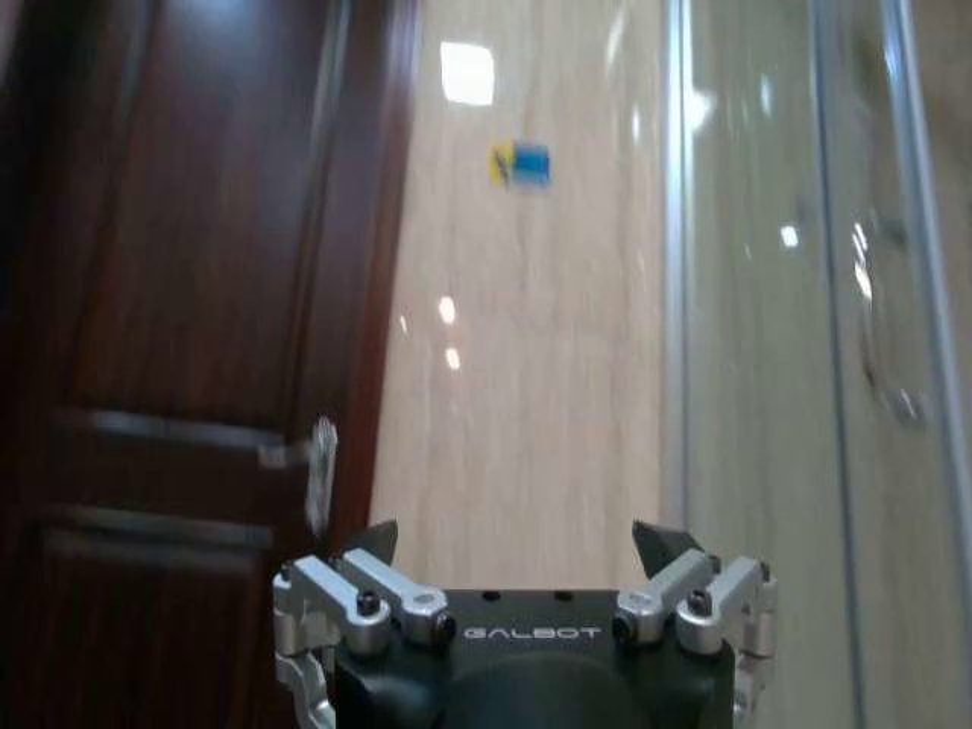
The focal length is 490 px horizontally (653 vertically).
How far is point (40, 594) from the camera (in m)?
0.889
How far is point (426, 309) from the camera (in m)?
0.931
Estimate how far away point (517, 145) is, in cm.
100.4
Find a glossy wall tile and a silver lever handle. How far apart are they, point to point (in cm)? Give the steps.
Glossy wall tile: pixel (518, 471), depth ≈ 88.9 cm
Silver lever handle: pixel (315, 451), depth ≈ 95.7 cm
Gap in the image plane ≈ 39.4 cm
Depth gap = 95.7 - 88.9 = 6.8 cm
Straight-line distance = √(gap in the image plane² + depth gap²) = √(39.4² + 6.8²) = 40.0 cm
